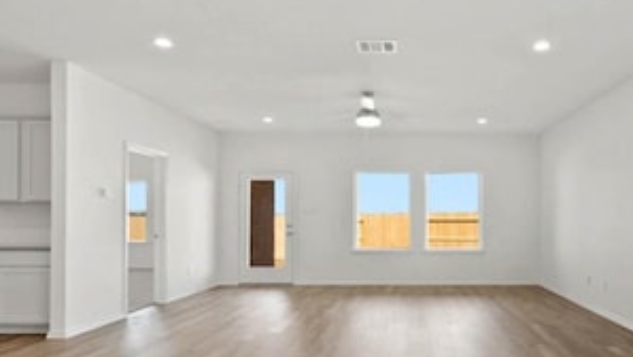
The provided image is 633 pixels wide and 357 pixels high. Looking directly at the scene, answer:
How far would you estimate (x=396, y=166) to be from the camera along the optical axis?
9.69 meters

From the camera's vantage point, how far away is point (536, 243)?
9132 millimetres

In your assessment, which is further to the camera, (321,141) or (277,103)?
(321,141)

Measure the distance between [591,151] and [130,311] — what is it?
611 centimetres

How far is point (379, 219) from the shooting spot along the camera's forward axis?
9815 millimetres

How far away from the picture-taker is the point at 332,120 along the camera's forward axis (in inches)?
336

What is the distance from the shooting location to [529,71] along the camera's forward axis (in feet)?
17.9

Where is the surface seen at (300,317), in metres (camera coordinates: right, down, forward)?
(-0.14, 1.62, 6.53)

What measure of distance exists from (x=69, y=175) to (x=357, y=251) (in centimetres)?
499

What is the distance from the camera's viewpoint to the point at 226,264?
1010 cm

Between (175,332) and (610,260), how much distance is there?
15.5ft

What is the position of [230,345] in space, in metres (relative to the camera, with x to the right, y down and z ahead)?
(-0.72, 1.50, 5.13)

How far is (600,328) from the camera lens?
526 cm

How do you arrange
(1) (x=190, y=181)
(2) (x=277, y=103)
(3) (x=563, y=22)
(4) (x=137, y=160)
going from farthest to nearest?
(4) (x=137, y=160), (1) (x=190, y=181), (2) (x=277, y=103), (3) (x=563, y=22)

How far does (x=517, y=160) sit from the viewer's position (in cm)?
929

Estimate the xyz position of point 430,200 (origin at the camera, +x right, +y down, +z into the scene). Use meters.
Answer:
(2.02, 0.40, 9.62)

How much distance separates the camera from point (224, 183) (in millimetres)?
10163

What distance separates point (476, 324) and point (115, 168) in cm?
433

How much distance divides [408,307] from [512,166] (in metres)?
3.65

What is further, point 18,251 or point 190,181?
point 190,181

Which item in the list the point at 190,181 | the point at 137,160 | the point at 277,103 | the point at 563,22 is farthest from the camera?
the point at 137,160

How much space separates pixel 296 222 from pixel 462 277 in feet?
9.89
